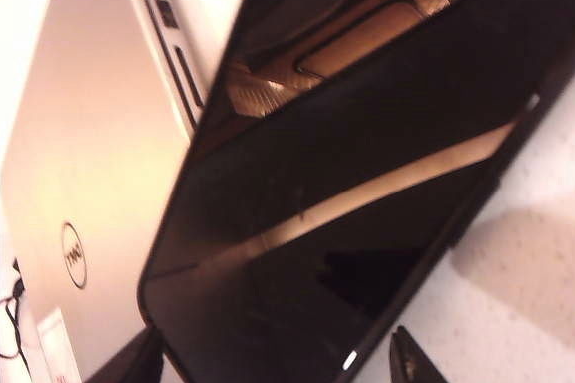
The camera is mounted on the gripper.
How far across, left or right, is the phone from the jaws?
21 millimeters right.
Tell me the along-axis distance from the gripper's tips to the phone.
30 millimeters.
